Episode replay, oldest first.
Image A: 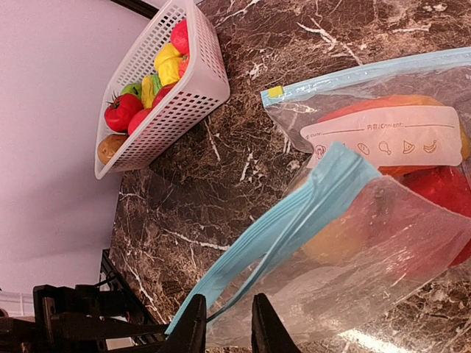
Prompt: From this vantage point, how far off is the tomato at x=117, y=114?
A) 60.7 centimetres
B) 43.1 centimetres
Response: B

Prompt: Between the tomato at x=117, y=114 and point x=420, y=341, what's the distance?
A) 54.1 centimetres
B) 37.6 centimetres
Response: A

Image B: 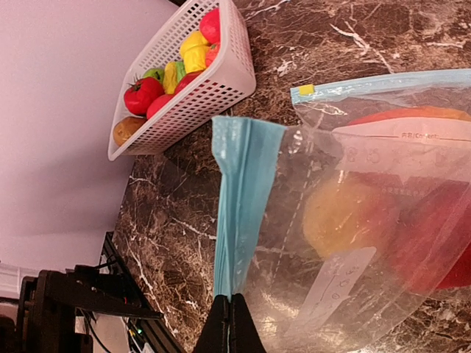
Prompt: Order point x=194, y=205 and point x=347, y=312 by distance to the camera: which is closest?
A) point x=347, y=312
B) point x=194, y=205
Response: A

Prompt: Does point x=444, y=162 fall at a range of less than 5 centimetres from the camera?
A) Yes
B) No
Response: B

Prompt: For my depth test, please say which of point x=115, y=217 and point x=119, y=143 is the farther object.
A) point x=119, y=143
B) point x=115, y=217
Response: B

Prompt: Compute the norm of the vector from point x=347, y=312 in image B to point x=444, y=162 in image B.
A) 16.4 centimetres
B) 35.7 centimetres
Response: A

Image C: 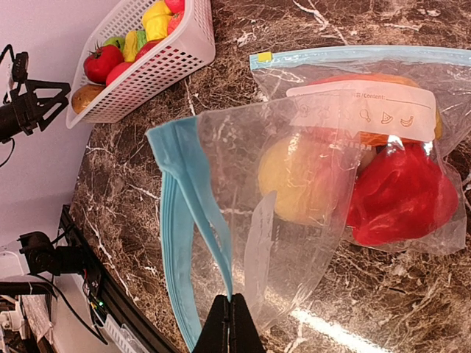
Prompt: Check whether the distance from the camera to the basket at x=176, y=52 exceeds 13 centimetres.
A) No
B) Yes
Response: B

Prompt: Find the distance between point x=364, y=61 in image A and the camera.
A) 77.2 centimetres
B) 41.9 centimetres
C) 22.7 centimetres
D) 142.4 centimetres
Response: C

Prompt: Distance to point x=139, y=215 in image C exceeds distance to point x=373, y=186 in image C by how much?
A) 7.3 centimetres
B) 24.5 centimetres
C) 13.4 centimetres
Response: B

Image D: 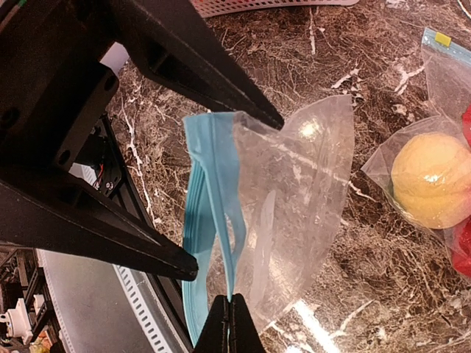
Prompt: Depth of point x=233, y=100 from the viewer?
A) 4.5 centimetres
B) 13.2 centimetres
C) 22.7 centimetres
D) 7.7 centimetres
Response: D

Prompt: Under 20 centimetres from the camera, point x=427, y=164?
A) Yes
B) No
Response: A

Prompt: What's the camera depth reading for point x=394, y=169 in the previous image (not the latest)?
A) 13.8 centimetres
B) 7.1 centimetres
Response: A

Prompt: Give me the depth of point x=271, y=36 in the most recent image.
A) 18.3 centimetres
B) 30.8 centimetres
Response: B

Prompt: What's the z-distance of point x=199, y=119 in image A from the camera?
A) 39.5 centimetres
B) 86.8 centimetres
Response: A

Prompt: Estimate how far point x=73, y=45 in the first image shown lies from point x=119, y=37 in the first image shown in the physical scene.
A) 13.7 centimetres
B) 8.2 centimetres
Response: A

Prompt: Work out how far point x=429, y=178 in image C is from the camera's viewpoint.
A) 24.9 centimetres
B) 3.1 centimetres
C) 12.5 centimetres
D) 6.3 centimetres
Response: C

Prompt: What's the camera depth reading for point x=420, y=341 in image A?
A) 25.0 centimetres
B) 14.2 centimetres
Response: B

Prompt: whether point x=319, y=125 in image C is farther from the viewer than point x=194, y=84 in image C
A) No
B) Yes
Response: A

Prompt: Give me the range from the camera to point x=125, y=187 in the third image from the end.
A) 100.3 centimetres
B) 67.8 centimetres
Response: B

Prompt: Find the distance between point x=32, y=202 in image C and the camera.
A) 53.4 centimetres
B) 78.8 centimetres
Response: A

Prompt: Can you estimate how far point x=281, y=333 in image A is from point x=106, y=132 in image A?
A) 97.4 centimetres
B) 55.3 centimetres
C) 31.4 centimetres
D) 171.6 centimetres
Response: B

